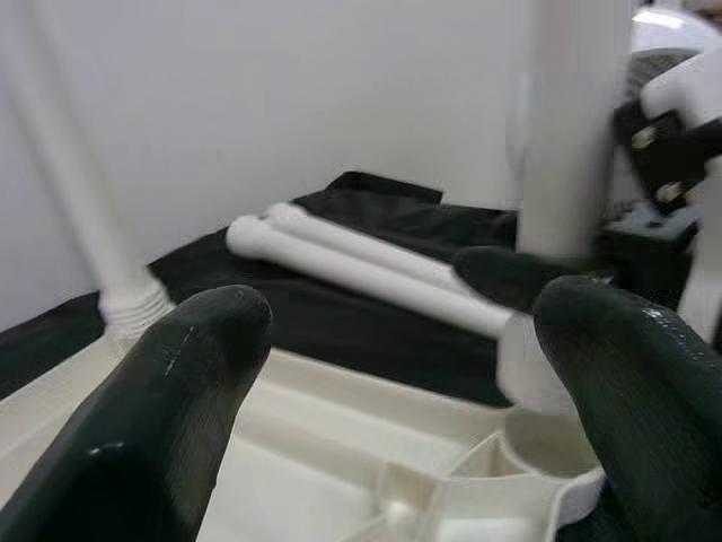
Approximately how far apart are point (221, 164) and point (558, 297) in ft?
1.536

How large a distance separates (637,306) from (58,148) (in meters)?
0.320

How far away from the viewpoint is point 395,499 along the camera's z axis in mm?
220

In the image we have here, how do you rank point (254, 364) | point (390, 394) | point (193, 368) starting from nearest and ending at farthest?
1. point (193, 368)
2. point (254, 364)
3. point (390, 394)

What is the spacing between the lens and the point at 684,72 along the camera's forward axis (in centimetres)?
14.0

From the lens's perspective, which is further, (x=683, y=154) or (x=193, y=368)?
(x=683, y=154)

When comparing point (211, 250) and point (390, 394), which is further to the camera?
point (211, 250)

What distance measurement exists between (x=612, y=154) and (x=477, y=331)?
18.7 centimetres

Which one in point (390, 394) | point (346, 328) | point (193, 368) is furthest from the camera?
point (346, 328)

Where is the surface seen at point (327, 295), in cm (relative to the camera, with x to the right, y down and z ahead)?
(-2.9, 2.2, 39.8)

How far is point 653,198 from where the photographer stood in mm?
157

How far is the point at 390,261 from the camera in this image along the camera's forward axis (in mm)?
404

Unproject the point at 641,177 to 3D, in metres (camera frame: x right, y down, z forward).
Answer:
(0.097, -0.032, 0.158)

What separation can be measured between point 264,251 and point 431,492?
0.274 metres

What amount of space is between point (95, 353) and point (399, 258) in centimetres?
24.2

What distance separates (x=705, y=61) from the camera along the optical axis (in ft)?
0.451

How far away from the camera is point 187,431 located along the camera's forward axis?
63mm

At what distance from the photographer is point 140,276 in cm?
32.0

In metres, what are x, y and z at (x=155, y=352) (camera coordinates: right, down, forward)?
(-0.030, 0.012, 0.067)

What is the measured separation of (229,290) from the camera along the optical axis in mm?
92

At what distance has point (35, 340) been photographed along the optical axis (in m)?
0.351

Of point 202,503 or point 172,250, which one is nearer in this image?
point 202,503

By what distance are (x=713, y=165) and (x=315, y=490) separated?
214 millimetres
